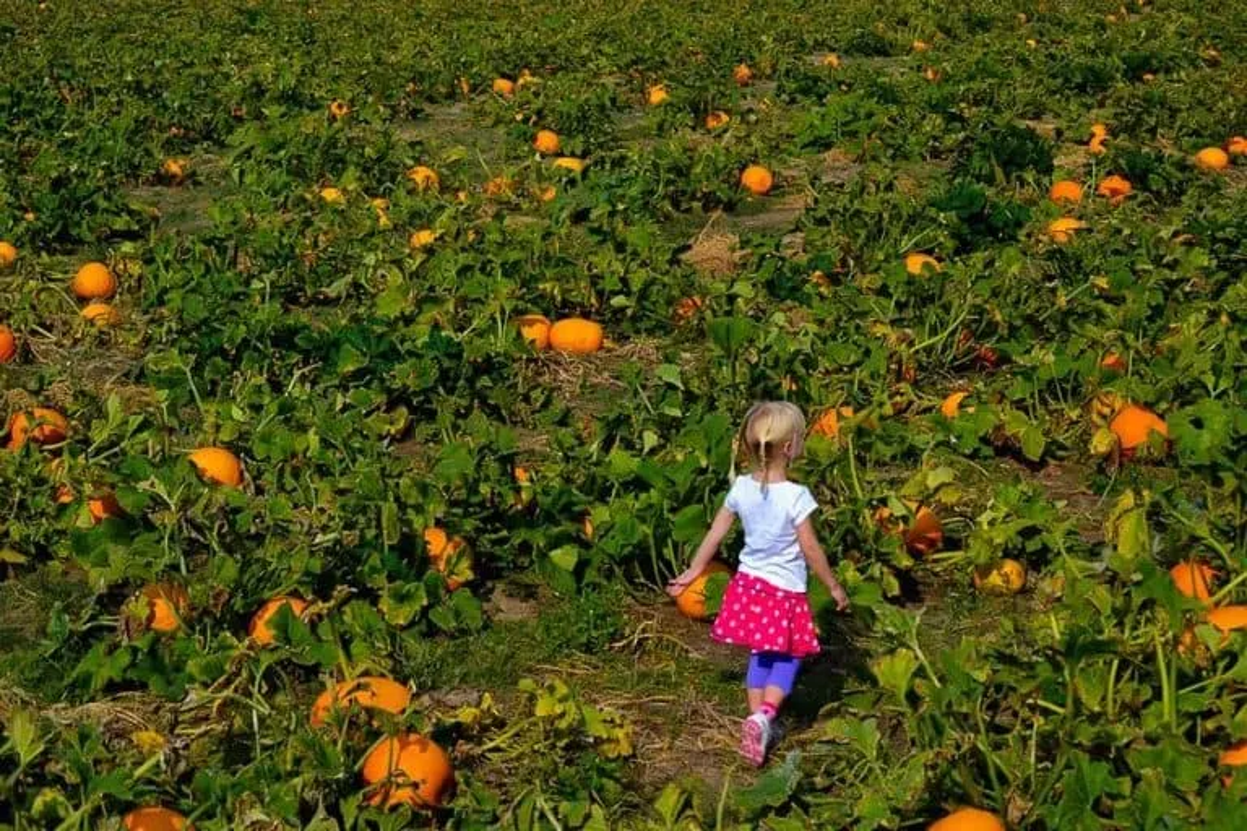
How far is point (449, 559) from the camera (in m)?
5.297
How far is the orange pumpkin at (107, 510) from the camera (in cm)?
544.5
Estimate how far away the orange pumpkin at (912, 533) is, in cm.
555.5
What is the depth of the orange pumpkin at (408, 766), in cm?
412.1
